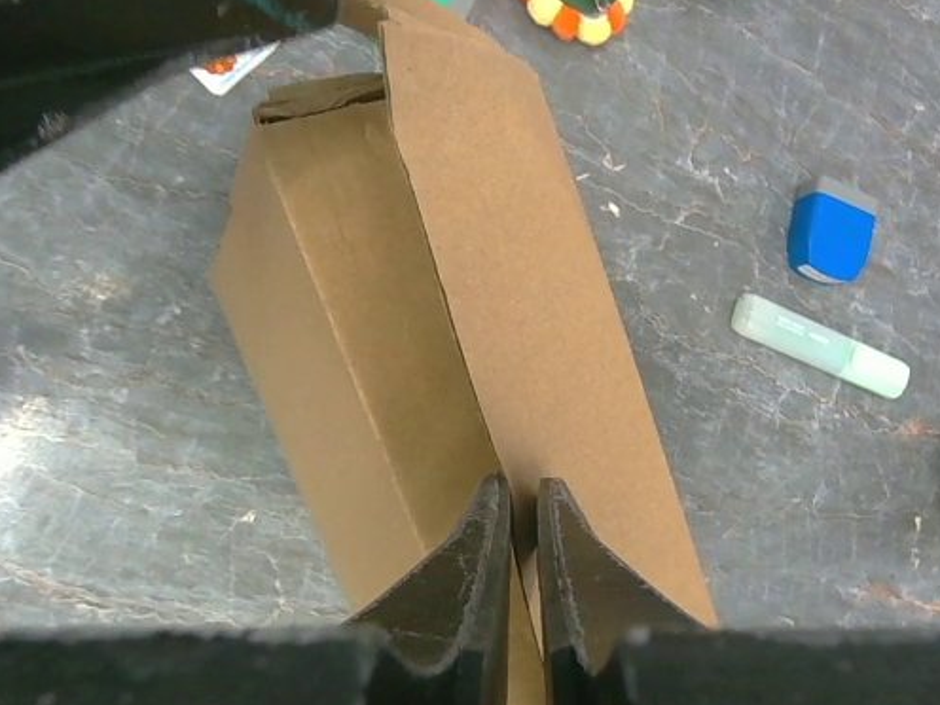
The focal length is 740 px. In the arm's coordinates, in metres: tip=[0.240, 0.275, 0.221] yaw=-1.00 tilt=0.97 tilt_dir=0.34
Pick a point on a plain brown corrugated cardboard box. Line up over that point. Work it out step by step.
Plain brown corrugated cardboard box: pixel (414, 289)
Where the gripper would land: (389, 462)
Offset right in the image: about -0.021 m (measured in the arm's xy plane; from this camera angle, the point appears right of the landing spot)
Offset up in the image: about 0.043 m
Image right, in the arm's axes = (cos(yaw), sin(yaw)) = (cos(-1.00), sin(-1.00)) = (0.540, -0.841)
Image up, in the arm's axes = (-sin(yaw), cos(yaw)) = (0.841, 0.540)
Move = offset right * image right + offset up * image up = -0.021 * (0.540, -0.841) + 0.043 * (0.841, 0.540) = (0.025, 0.041) m
Goal = tip + move = (0.240, 0.275) + (0.025, 0.041) = (0.265, 0.316) m
Distance to move = sqrt(0.025^2 + 0.041^2) = 0.048 m
Lined up to begin with (within 0.02 m)? 0.048 >= 0.02, so no
